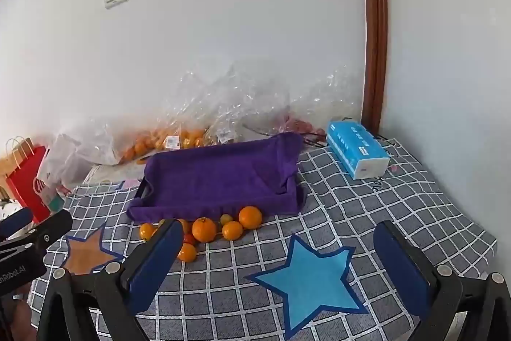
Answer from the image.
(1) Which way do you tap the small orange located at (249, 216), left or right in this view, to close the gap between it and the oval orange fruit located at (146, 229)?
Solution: Left
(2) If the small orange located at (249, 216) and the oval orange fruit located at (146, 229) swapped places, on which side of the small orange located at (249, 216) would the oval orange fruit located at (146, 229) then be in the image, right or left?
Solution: Right
